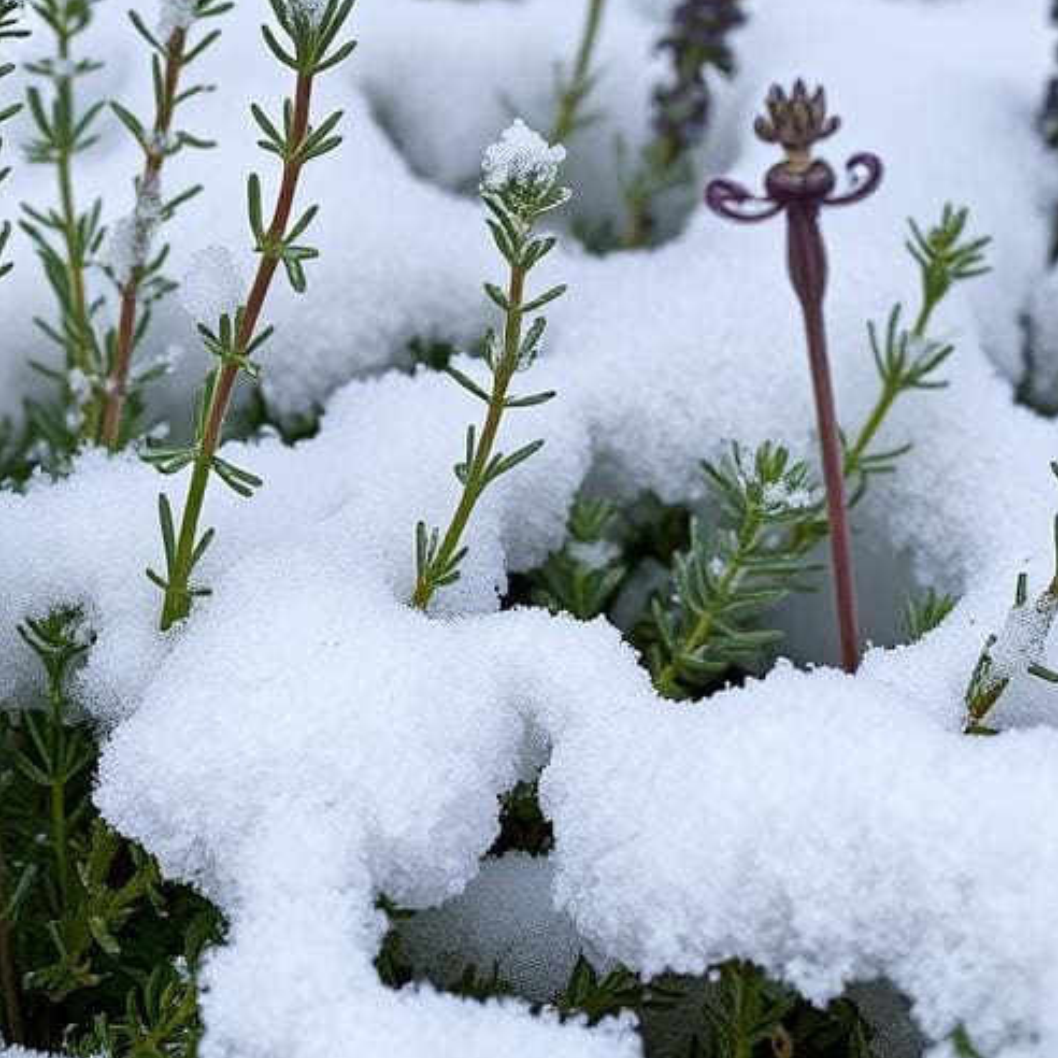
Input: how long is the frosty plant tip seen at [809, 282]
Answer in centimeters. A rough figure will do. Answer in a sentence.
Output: The maximum extent of the frosty plant tip seen at [809, 282] is roughly 11cm.
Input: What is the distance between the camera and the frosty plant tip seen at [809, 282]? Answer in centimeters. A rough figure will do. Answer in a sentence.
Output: From the viewpoint of this photo, the frosty plant tip seen at [809, 282] is 46cm away.
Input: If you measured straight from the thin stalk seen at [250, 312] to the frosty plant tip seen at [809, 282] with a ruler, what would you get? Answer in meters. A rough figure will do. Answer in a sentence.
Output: Between the thin stalk seen at [250, 312] and the frosty plant tip seen at [809, 282], the distance is 0.10m.
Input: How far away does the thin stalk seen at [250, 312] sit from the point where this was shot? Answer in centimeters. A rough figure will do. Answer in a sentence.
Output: Seen from the camera, the thin stalk seen at [250, 312] lies at a depth of 44cm.
